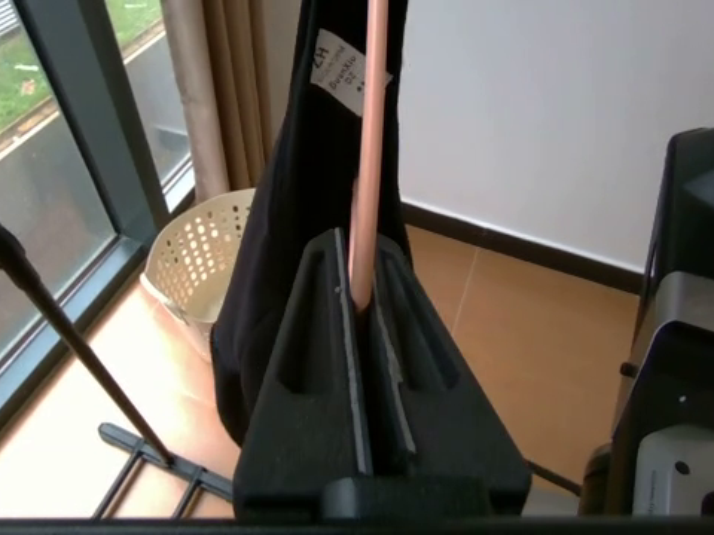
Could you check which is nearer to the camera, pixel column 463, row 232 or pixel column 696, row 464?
pixel column 696, row 464
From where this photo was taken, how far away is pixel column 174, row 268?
48.2 inches
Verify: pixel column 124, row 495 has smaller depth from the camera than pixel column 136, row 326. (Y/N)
Y
